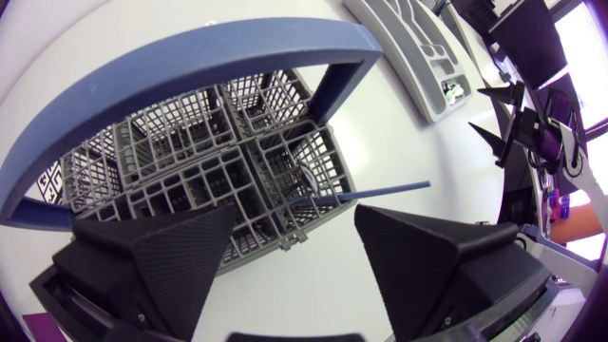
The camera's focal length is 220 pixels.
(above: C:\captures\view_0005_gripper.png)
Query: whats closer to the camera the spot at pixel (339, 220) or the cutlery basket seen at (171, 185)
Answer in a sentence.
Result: The cutlery basket seen at (171, 185) is nearer the lens.
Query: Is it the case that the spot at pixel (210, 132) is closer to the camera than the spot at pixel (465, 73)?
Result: Yes
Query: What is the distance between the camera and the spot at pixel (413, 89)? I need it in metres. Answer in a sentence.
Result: The spot at pixel (413, 89) sits about 0.35 m away.
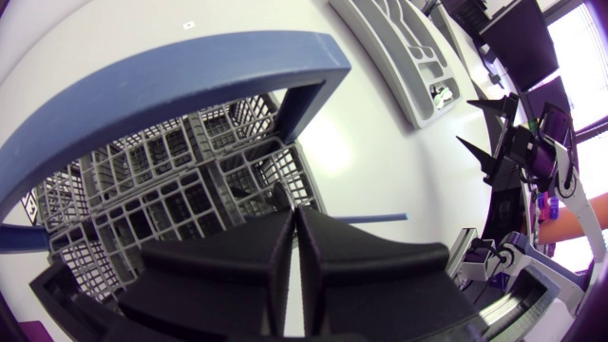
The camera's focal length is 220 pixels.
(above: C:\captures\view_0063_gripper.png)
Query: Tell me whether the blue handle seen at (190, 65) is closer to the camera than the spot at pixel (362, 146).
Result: Yes
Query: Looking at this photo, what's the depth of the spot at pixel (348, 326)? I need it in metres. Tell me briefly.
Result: 0.03 m, roughly.
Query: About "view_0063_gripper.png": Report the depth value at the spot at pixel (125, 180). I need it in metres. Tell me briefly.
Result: Close to 0.11 m.
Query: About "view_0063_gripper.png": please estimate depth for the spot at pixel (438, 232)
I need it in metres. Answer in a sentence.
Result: The spot at pixel (438, 232) sits about 0.33 m away.
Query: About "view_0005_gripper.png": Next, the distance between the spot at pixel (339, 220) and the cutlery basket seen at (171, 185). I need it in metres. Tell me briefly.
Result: Around 0.22 m, point to point.
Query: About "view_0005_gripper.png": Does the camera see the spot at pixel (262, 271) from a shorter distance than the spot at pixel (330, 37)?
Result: No
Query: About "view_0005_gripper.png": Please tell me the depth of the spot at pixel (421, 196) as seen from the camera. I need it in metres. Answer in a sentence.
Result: It's roughly 0.32 m from the lens.
